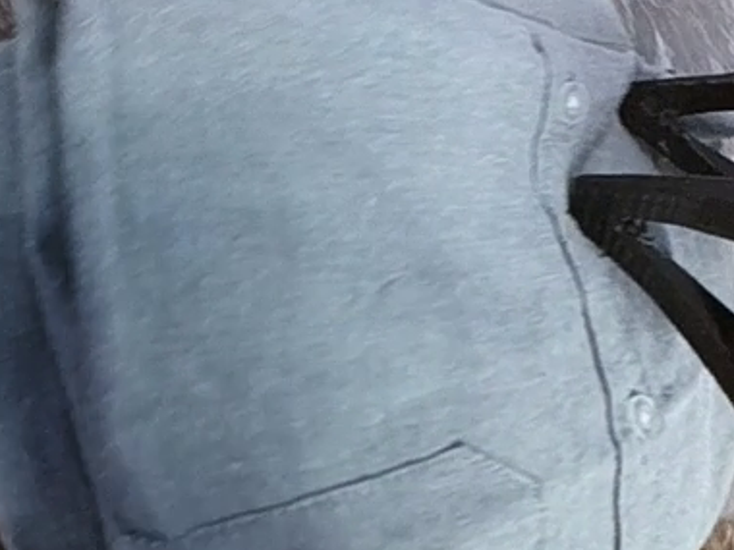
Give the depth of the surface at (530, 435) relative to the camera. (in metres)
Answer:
The distance between the lens and the surface at (530, 435) is 0.153 metres.
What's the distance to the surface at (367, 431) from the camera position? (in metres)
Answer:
From the viewpoint of this photo, the surface at (367, 431) is 0.128 metres away.
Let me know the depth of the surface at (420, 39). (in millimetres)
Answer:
From the lens, the surface at (420, 39) is about 140 millimetres away.
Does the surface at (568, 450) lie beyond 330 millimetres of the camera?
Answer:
No.
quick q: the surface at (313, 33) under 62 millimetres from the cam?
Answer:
No.
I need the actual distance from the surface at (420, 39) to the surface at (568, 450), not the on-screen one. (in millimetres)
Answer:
The vector from the surface at (420, 39) to the surface at (568, 450) has a length of 105 millimetres.
